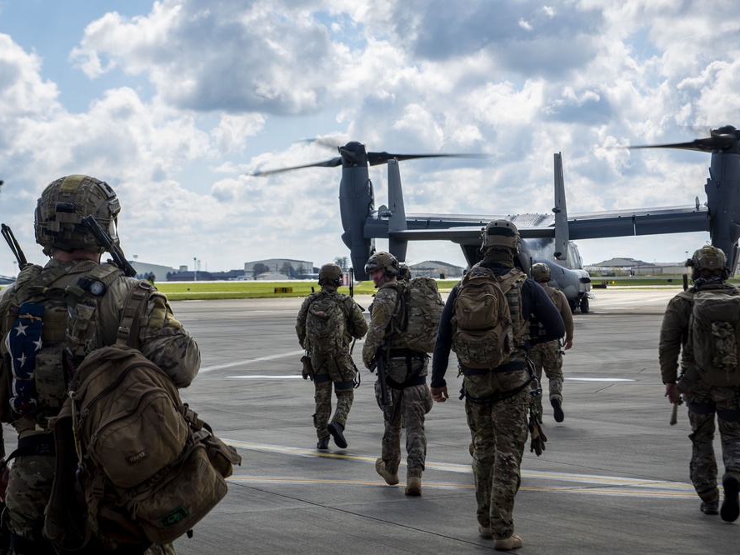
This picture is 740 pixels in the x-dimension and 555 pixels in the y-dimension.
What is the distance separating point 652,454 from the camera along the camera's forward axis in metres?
8.30

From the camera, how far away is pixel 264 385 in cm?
1452

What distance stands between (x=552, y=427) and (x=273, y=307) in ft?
121

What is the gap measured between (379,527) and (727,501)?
242 cm

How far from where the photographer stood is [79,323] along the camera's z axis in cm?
347

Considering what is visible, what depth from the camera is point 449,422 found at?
10.5m

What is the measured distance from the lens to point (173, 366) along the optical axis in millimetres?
3369

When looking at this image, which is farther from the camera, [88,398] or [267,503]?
[267,503]

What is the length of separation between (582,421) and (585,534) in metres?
4.93

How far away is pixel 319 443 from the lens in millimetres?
9062

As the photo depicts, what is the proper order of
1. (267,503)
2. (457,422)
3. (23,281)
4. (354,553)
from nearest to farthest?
1. (23,281)
2. (354,553)
3. (267,503)
4. (457,422)

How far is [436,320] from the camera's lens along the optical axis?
25.4 feet

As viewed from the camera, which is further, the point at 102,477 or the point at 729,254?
the point at 729,254

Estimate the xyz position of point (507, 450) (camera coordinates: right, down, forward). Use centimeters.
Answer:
(90, 113, 567)

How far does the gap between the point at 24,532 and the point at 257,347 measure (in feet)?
60.9

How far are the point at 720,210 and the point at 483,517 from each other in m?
34.7

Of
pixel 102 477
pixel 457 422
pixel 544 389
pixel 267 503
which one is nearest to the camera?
pixel 102 477

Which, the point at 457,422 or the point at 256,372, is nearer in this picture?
the point at 457,422

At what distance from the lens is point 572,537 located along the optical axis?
565 centimetres

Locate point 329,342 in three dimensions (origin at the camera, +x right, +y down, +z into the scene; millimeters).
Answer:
(-436, 706, 9397)

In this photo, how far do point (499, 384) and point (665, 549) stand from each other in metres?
1.43

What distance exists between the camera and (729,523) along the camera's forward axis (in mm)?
5958

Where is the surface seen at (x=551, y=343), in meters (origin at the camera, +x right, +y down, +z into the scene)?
(2.30, 0.84, 11.00)
